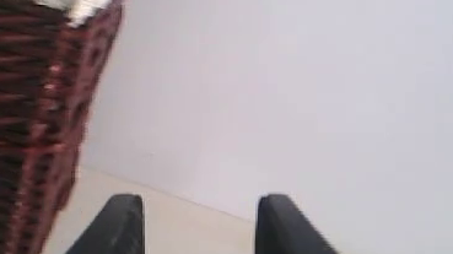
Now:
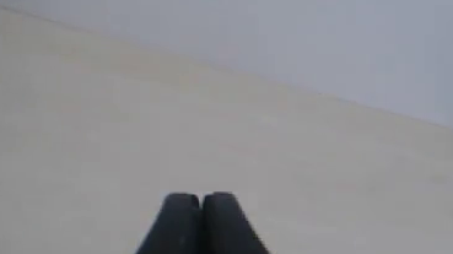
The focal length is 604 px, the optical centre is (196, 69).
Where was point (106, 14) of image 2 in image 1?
[251, 208]
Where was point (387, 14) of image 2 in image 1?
out of view
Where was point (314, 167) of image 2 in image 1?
out of view
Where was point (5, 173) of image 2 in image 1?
out of view
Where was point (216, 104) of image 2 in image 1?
out of view
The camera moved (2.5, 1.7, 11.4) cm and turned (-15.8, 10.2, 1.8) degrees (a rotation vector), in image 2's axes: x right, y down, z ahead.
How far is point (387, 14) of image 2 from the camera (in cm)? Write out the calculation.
Match in image 1: out of view, so can't triangulate
Depth ≈ 57.3 cm
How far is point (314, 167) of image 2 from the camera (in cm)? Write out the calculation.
Match in image 1: out of view, so can't triangulate
Depth ≈ 55.5 cm
